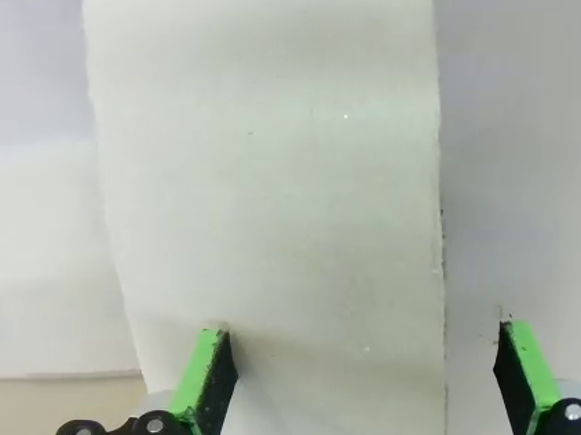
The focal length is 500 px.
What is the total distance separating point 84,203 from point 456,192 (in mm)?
217

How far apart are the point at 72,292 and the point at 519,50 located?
306mm

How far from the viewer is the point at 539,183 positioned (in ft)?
0.876

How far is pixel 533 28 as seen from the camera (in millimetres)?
249

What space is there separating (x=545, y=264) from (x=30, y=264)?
0.323 meters

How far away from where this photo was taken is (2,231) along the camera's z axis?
0.959ft

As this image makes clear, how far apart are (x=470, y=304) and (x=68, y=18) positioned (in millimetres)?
294

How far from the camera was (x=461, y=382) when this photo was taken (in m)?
0.294

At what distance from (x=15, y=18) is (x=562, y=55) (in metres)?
0.331

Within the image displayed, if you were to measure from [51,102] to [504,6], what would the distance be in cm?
27.0

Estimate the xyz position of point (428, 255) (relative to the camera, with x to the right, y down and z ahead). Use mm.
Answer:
(35, 10, 124)

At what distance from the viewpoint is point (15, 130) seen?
27.8cm

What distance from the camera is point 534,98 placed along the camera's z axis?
257 millimetres

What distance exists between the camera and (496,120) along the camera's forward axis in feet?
0.857

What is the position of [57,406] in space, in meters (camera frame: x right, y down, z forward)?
(-0.155, 0.124, 0.291)

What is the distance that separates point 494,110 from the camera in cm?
26.0

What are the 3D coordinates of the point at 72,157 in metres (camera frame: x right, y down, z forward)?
(-0.130, -0.034, 0.279)

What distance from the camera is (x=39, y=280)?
0.297 m
